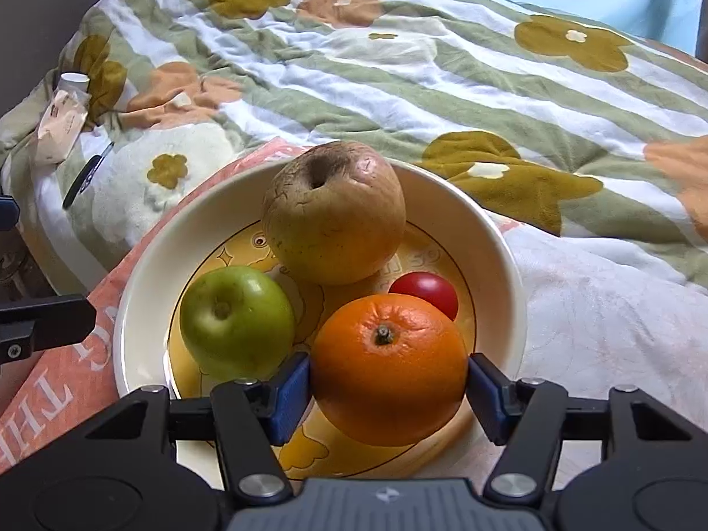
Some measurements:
Operator: If this photo were mirrored left-to-right, would the wrinkled brownish apple @ (335, 211) then appear to the left of the crumpled paper packet @ (61, 125)?
Robot: Yes
Operator: Which side edge of the frame is the green apple @ (237, 323) closest to: left or right?
Robot: Left
Operator: With one ping from a sonar on the camera, would it pick up the echo off the crumpled paper packet @ (61, 125) before the one off the green apple @ (237, 323)?
Robot: No
Operator: If a bug swapped left and right in a detector, which object would it wrongly call the left one, the crumpled paper packet @ (61, 125) or the green apple @ (237, 323)?
Robot: The green apple
